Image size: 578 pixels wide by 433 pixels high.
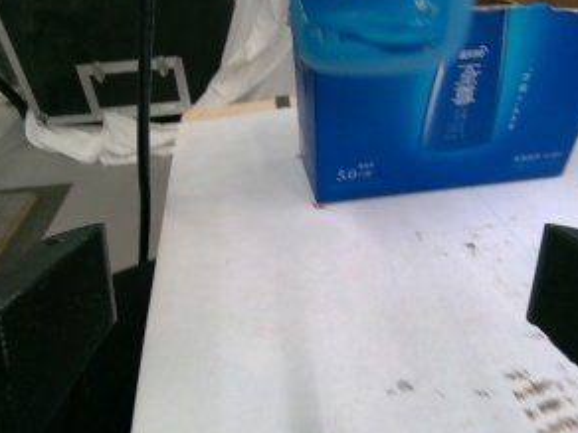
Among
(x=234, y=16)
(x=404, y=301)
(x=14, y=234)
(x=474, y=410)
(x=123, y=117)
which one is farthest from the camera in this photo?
(x=123, y=117)

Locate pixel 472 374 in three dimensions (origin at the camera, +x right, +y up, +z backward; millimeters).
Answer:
(111, -96, -264)

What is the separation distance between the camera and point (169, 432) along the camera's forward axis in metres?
0.246

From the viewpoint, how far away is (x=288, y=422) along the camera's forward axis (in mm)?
247

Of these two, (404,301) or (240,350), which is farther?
(404,301)

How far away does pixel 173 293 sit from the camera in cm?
32.9

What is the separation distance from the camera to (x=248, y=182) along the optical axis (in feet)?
1.456

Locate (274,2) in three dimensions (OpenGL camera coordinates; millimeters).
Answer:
(-55, 788, -1572)

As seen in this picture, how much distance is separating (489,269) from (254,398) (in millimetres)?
200

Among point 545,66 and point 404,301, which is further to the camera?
point 545,66

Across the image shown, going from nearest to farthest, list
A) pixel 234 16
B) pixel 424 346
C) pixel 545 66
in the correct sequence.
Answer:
pixel 424 346
pixel 545 66
pixel 234 16

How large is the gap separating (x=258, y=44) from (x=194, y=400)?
62.77 inches

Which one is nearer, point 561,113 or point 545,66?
point 545,66

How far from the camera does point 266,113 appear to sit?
1.884 ft

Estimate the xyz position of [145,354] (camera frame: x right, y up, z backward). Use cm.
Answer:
(-9.6, -9.3, -28.7)

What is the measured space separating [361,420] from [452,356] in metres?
0.073

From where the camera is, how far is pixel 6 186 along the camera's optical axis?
5.495 ft

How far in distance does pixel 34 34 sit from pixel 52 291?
2.050m

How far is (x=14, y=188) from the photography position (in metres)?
1.662

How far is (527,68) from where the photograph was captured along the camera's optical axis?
0.346 meters

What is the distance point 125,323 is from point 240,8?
4.862ft

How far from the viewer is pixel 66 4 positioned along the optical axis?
5.387 ft

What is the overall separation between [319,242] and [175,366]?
15.3 centimetres
